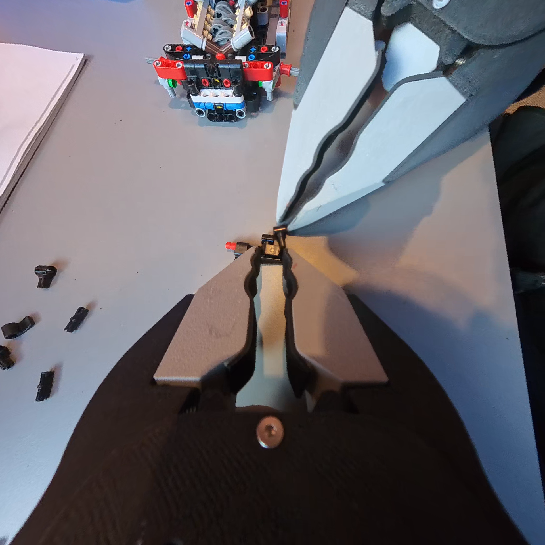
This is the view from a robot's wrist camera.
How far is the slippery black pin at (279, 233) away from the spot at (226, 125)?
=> roughly 4.1 inches
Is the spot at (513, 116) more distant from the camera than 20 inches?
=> no
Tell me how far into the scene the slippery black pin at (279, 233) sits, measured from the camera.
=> 6.1 inches or so.
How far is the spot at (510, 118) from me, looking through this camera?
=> 11.0 inches from the camera.
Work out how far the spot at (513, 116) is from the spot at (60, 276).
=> About 19.6 inches.
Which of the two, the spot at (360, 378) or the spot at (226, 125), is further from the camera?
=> That would be the spot at (226, 125).
